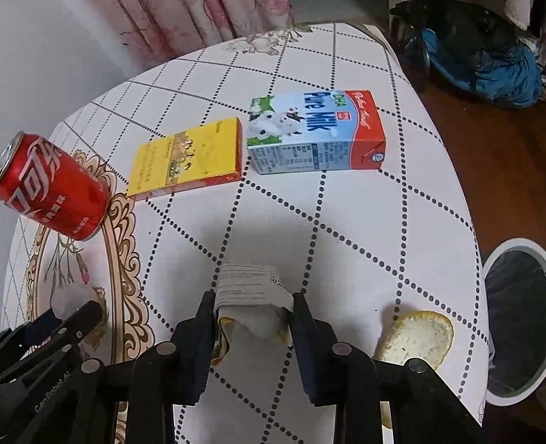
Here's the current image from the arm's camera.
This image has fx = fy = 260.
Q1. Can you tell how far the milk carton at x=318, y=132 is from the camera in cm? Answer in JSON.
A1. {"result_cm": 14.4}

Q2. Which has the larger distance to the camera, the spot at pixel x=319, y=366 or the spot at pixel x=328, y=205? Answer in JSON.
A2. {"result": "spot at pixel x=328, y=205"}

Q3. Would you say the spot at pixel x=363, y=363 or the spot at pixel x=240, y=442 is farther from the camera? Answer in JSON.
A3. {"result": "spot at pixel x=240, y=442"}

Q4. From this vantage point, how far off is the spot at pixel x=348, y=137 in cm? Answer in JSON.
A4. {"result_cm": 13.9}

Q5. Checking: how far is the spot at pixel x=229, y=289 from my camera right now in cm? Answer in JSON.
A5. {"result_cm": 10.1}

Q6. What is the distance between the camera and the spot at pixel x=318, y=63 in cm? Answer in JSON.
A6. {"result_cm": 21.7}

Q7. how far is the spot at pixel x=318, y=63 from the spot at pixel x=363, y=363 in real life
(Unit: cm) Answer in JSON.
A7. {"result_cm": 25.0}

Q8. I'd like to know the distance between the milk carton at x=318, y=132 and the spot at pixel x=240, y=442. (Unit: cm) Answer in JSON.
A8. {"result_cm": 19.2}

